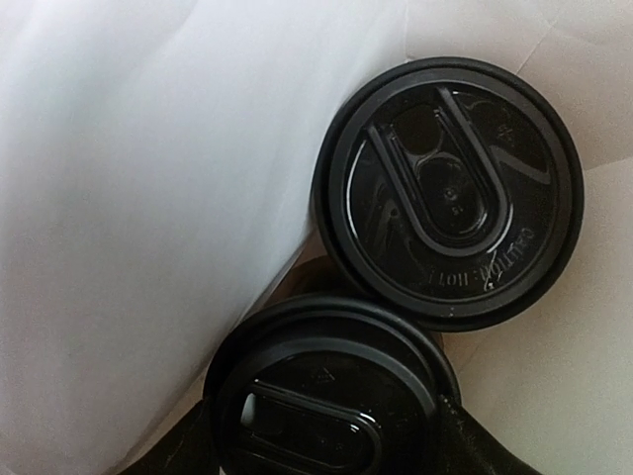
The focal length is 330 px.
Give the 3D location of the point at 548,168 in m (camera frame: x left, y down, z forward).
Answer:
(-0.079, -0.026, 0.096)

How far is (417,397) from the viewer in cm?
8.2

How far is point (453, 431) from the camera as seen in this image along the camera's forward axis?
7.3 centimetres

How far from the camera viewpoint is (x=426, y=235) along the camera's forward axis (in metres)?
0.104

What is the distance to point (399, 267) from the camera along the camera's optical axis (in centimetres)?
10.7

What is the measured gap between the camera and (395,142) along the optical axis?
107 millimetres

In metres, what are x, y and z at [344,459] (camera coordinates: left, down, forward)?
(-0.007, 0.064, 0.086)

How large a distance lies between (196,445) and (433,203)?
0.101m

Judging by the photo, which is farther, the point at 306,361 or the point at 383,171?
the point at 383,171

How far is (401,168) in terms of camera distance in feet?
0.349

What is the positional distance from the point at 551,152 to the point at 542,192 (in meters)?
0.015

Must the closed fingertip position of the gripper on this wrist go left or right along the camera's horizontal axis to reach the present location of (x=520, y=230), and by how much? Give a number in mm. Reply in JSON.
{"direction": "right", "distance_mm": 65}

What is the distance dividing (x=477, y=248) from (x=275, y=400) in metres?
0.078

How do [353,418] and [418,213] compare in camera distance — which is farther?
[418,213]

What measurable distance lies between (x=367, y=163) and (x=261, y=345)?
0.220 feet

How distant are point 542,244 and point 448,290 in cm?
3.7

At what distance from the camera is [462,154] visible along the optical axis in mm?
101

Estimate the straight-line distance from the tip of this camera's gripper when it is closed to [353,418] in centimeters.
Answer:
1.2

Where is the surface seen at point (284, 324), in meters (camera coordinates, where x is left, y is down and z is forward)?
(0.011, 0.023, 0.093)

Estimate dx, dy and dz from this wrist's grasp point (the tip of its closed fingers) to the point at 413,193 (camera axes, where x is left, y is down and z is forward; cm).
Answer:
(-2.9, -7.0, 1.3)

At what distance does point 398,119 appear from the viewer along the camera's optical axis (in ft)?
0.354

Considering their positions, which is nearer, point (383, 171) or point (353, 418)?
point (353, 418)

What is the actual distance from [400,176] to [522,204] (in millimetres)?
44

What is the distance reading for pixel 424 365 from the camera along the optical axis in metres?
0.090
